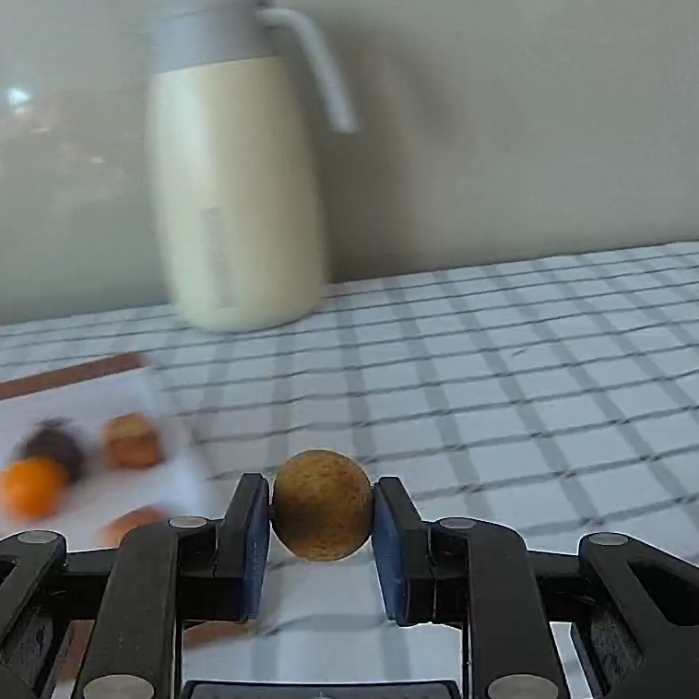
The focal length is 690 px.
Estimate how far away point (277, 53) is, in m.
0.539
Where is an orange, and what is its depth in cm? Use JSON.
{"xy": [27, 487], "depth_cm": 32.6}
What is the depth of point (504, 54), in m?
0.640
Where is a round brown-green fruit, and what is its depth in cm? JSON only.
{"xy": [324, 495], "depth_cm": 13.7}
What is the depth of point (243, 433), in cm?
41.1
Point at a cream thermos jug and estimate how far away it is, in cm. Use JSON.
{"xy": [237, 199], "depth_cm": 53.7}
